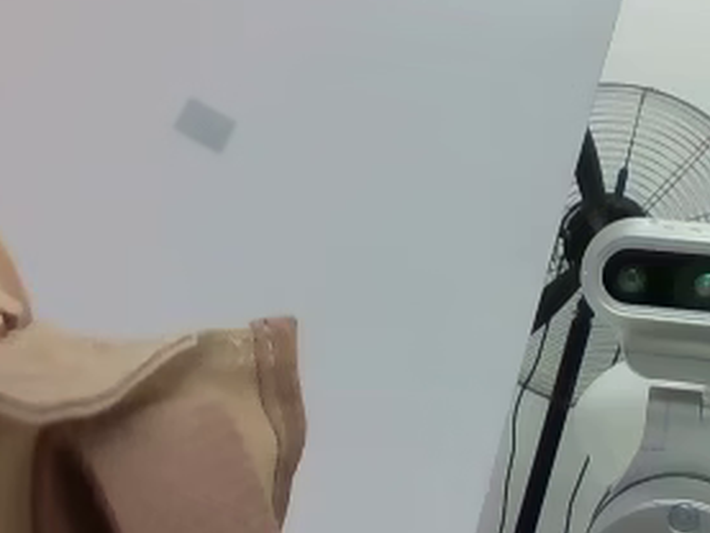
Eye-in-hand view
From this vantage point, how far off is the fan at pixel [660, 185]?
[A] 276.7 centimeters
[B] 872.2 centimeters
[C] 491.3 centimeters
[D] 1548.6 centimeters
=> [A] 276.7 centimeters
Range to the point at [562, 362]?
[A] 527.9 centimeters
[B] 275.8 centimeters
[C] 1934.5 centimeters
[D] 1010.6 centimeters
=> [B] 275.8 centimeters
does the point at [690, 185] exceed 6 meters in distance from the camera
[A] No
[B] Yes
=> [A] No
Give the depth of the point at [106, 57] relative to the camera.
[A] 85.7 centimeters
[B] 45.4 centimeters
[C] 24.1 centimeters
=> [A] 85.7 centimeters
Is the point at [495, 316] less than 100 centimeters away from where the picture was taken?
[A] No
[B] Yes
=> [B] Yes
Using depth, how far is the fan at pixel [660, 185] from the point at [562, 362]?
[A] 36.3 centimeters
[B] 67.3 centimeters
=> [A] 36.3 centimeters
